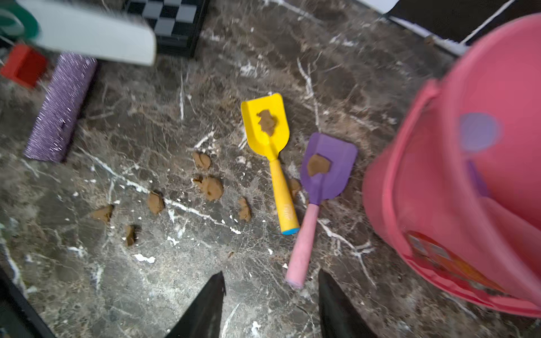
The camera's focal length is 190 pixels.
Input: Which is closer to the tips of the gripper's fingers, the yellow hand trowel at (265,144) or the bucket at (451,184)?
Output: bucket
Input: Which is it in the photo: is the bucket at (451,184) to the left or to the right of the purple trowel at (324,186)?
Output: right
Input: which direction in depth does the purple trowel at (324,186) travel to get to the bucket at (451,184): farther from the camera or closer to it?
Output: closer
